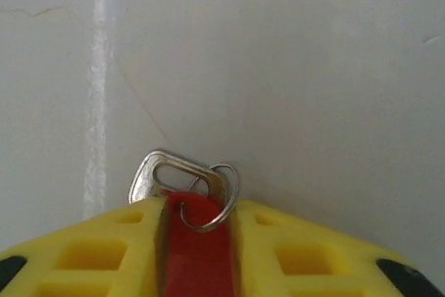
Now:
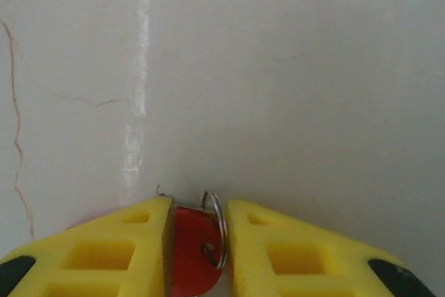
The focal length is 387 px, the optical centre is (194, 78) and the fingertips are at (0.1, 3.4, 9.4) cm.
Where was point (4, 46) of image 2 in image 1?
out of view
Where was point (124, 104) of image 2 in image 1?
[64, 12]
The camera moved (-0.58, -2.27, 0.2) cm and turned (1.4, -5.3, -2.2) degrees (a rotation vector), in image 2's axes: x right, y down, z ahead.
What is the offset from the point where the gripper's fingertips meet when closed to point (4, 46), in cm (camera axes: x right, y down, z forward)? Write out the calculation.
In image 1: out of view, so can't triangulate
Depth by eye ≈ 11.0 cm
Right of the camera = (x - centre x) × depth / focal length = (4 - 194) × 11.0 / 387 = -5.4 cm
Down from the camera = (y - centre y) × depth / focal length = (46 - 78) × 11.0 / 387 = -0.9 cm
Offset = (right, down, depth) - fingertips = (-5.4, -0.9, 11.0) - (0.1, 3.4, 9.4) = (-5.5, -4.3, 1.6) cm
Between the fingers? no
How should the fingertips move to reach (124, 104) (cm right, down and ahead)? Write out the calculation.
In image 1: (64, 12)
Lens distortion: small
With the camera's turn undone = (64, 12) rotated by (-1.4, 5.3, 2.2) degrees = (106, 19)
Parallax in y = 19 - 104 = -85 px
Pixels from centre = 19 - 78 = -59 px
Depth = (focal length × move down - pixels from centre × move ahead) / parallax = (387 × (-2.27) - (-59) × 0.2) / (-85) = (-878.49 - (-11.8)) / (-85) = -866.69 / (-85) = 10.2 cm
Right of the camera = (x - centre x) × depth / focal length = (124 - 194) × 10.2 / 387 = -1.8 cm
Down from the camera = (y - centre y) × depth / focal length = (104 - 78) × 10.2 / 387 = 0.7 cm
Offset = (right, down, depth) - fingertips = (-1.8, 0.7, 10.2) - (0.1, 3.4, 9.4) = (-1.9, -2.7, 0.8) cm
Between the fingers? no
